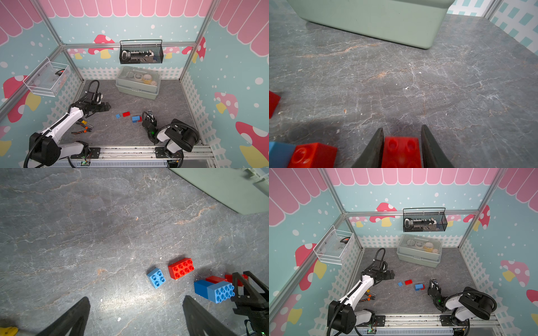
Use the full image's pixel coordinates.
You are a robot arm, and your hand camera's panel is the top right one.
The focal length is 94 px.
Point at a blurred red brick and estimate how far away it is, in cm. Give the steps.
Pixel: (400, 151)
Opposite edges: (383, 152), (420, 152)
Size in pixels = 420 − 383 = 37 px
Physical size ≈ 2.8 cm
Depth = focal length × physical size / size in pixels = 94 × 2.8 / 37 = 7.1 cm
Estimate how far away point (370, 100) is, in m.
0.150
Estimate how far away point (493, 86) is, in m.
0.188
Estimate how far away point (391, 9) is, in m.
0.191
